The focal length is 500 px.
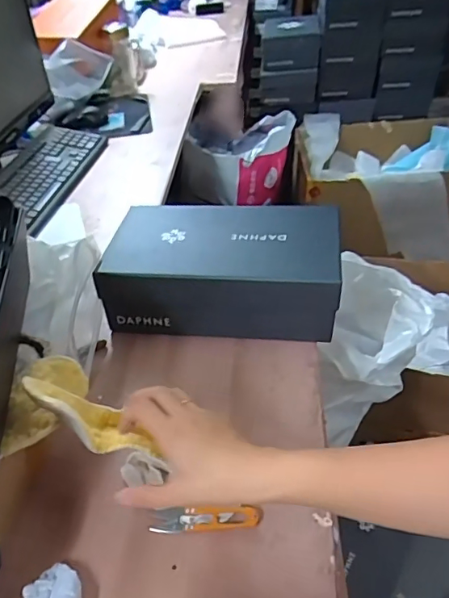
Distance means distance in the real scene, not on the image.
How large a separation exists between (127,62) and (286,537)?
133.5 centimetres

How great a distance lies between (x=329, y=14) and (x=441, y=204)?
67.6cm

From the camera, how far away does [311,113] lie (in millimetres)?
1759

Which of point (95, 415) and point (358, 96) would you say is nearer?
point (95, 415)

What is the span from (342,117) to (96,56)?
2.873ft

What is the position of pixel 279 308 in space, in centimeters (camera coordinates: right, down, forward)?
(6.6, 1.6, 61.4)

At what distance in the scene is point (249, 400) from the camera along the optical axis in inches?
22.43

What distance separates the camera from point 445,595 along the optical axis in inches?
39.03

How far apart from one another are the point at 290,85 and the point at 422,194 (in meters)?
0.587

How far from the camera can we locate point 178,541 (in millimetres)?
425

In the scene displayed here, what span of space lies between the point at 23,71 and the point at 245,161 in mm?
594

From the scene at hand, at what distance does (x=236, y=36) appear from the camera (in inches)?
74.42

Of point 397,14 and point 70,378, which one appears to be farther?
point 397,14

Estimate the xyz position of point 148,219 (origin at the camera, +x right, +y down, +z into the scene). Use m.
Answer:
(-0.108, -0.106, 0.711)

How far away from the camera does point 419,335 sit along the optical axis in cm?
77.2

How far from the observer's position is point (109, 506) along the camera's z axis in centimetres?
45.3

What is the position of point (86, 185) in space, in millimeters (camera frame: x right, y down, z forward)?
(-273, -216, 999)

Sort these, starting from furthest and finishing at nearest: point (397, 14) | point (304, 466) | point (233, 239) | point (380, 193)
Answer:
point (397, 14) → point (380, 193) → point (233, 239) → point (304, 466)

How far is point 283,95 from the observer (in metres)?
1.770

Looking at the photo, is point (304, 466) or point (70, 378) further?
point (70, 378)

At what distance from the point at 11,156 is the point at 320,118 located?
1.051m

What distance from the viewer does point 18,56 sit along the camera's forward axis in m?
1.117

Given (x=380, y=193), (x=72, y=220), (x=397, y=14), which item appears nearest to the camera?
(x=72, y=220)
